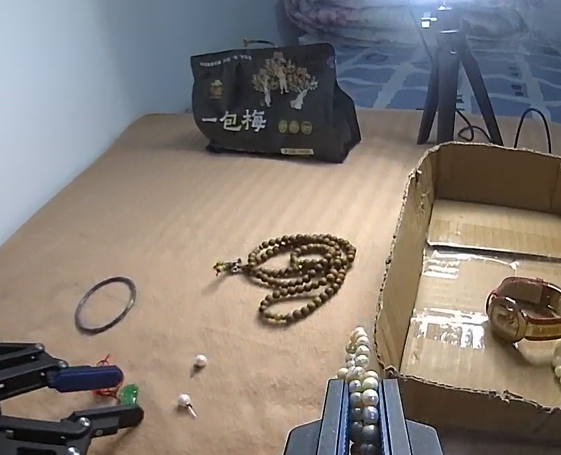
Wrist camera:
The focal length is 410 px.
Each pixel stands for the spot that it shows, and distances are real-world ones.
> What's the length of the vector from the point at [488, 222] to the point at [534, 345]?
About 14.4 cm.
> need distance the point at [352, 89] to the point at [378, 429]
About 76.1 cm.
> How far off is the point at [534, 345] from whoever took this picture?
About 22.5 cm.
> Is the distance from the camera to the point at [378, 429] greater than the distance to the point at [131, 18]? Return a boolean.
False
